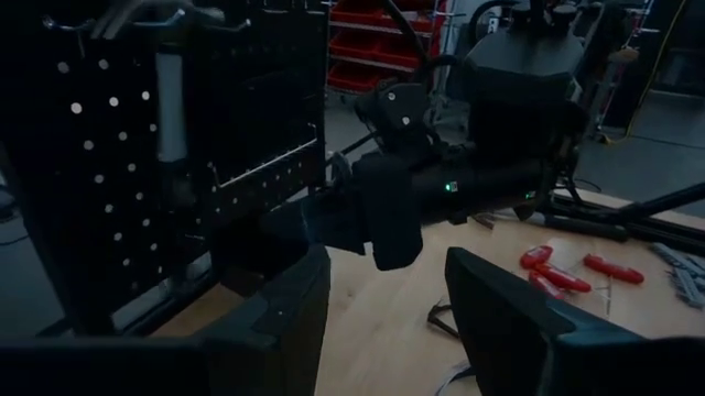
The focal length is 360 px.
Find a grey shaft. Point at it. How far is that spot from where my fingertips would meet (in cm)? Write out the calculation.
Where the fingertips would meet: pixel (387, 263), depth ≈ 11.0 cm
Grey shaft: pixel (172, 147), depth ≈ 38.6 cm
Forward = object depth − fingertip depth = 38.6 − 11.0 = 27.6 cm
Right of the fingertips ≈ -20.9 cm
Down from the fingertips ≈ -7.7 cm
Total distance = √(forward² + right² + down²) = √(27.6² + (-20.9)² + (-7.7)²) = 35.5 cm
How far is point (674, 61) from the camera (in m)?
4.15
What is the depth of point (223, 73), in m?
0.42
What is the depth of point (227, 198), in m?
0.48
